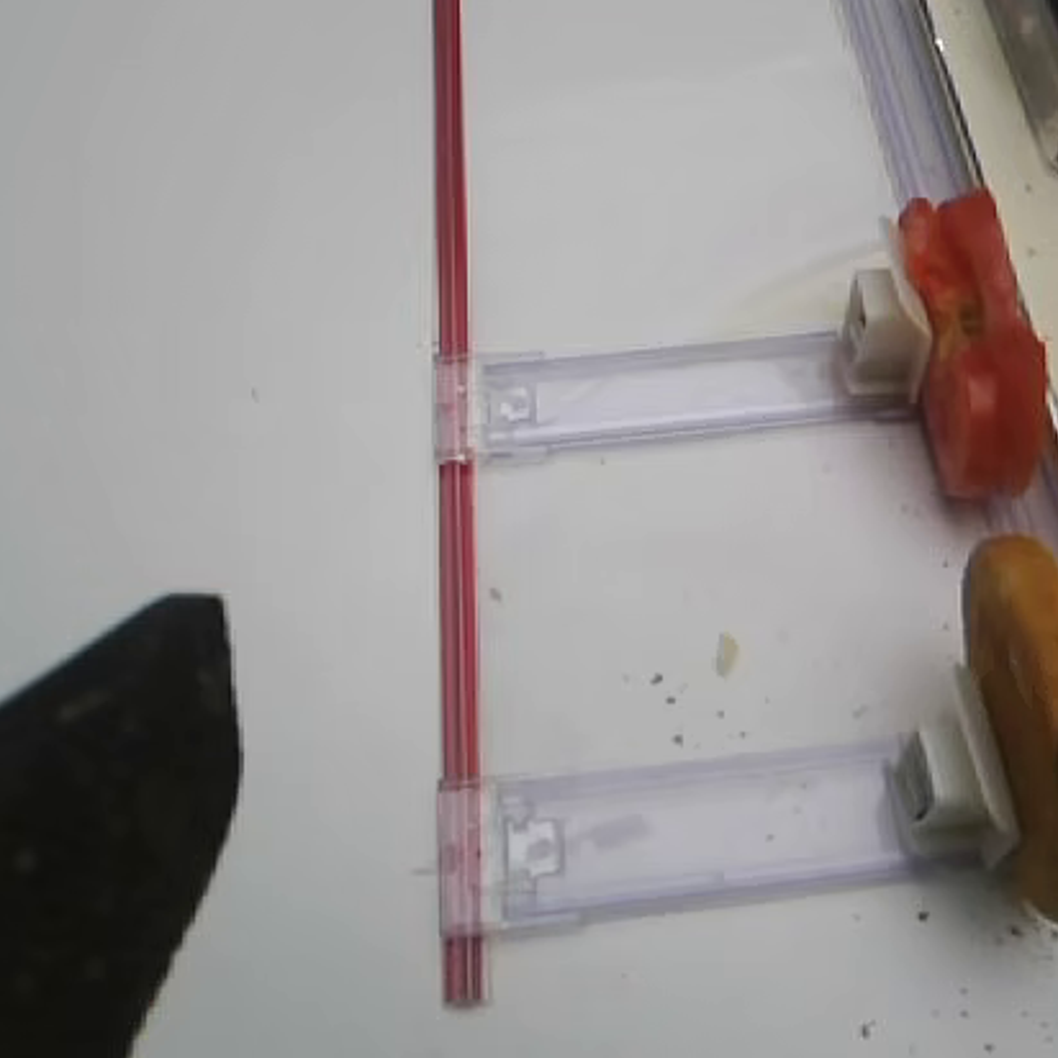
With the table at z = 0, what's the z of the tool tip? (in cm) The drop is 23.2 centimetres.
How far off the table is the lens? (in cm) It's 34.9 centimetres up.
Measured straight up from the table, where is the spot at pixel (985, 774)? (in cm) Its height is 4.9 centimetres.
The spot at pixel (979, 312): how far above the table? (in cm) Its height is 5.7 centimetres.
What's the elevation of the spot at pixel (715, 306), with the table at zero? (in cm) It's 0.0 centimetres up.
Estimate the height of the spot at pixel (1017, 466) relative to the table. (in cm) Its height is 3.7 centimetres.
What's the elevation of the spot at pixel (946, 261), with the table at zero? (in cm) Its height is 5.6 centimetres.
